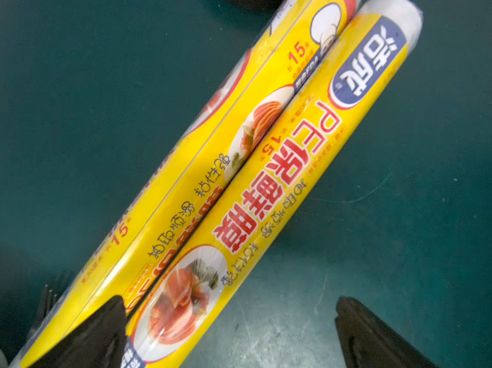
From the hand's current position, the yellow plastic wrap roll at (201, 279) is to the left.
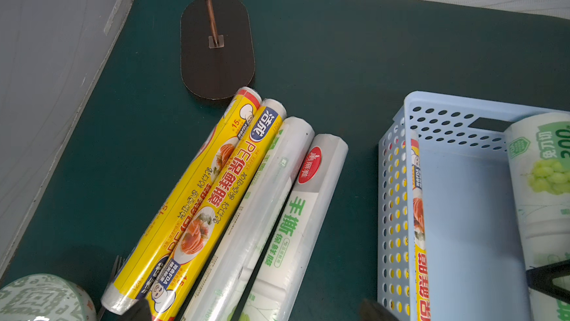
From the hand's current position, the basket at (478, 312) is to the right.
